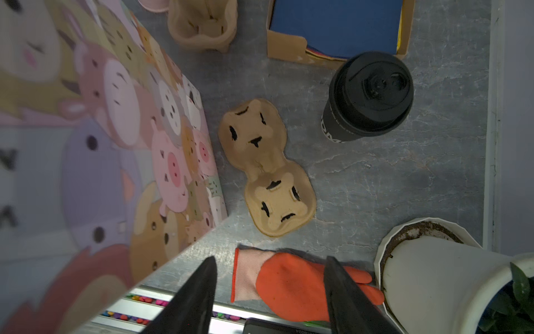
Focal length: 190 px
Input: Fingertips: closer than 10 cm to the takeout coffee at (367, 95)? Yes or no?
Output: No
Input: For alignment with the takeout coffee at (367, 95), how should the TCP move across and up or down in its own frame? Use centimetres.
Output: Right by 10.3 cm / up by 5.6 cm
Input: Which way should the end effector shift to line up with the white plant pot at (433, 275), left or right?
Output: Right
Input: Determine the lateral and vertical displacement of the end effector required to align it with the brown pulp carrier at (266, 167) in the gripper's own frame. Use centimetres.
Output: Left by 0.3 cm / down by 5.0 cm
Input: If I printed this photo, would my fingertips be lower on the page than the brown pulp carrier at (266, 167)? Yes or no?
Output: Yes
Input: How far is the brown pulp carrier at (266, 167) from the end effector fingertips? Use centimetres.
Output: Roughly 19.5 cm
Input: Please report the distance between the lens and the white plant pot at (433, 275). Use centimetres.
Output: Roughly 20.7 cm
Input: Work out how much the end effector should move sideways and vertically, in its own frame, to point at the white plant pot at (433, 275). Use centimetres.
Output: Right by 18.2 cm / down by 11.1 cm
